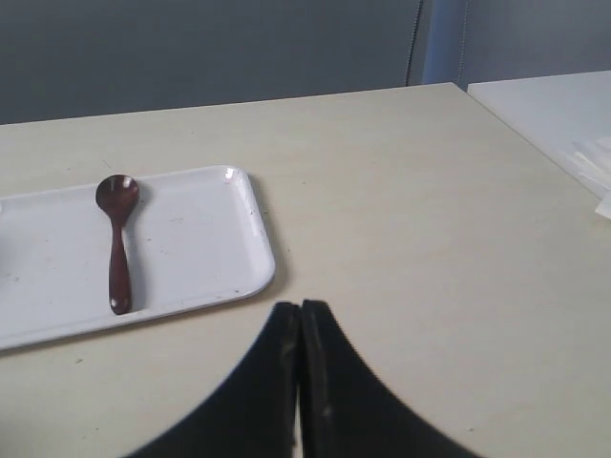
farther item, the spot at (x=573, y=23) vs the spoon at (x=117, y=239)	The spot at (x=573, y=23).
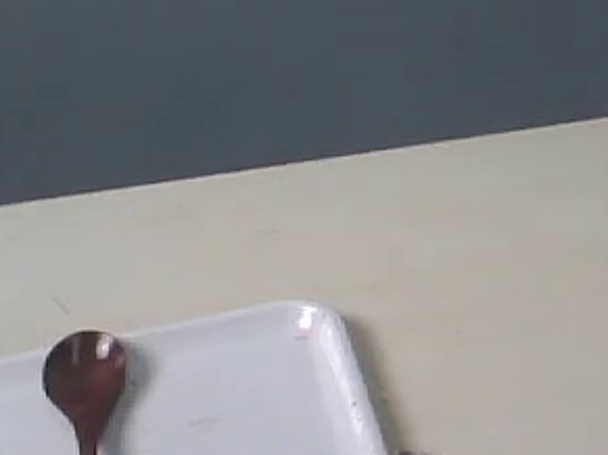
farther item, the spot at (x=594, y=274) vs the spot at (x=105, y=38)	The spot at (x=105, y=38).
